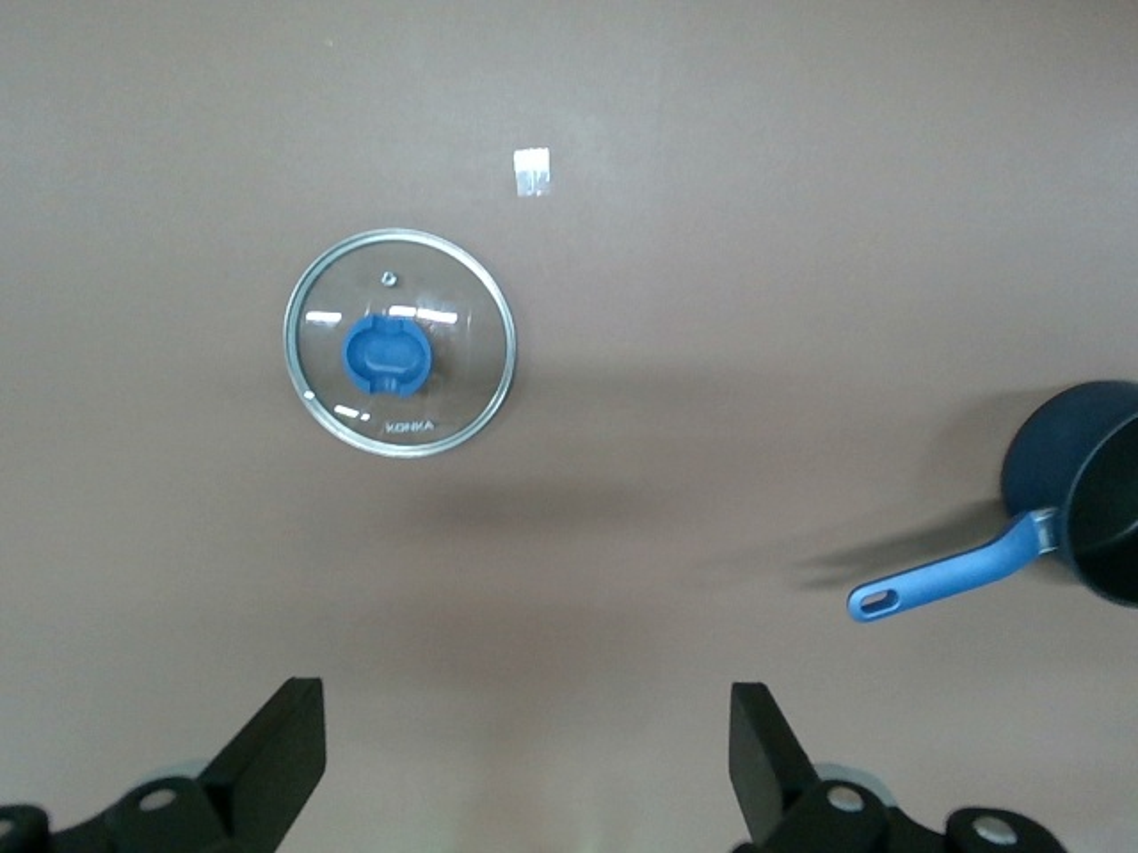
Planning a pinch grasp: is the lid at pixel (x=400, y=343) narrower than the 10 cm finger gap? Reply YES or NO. NO
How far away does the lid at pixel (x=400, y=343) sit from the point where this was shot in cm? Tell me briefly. It's about 47.3 cm away.
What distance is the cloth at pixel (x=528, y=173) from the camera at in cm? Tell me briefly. The cloth at pixel (x=528, y=173) sits about 49.7 cm away.
